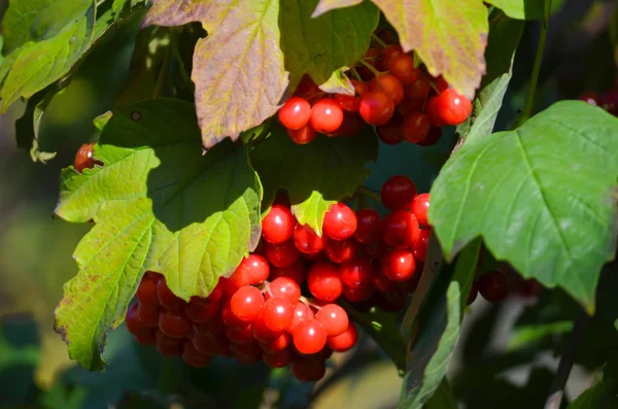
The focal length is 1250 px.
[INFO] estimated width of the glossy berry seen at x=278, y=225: 8 millimetres.
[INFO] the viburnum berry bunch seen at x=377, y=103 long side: 48 millimetres.
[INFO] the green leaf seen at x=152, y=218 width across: 52 millimetres.
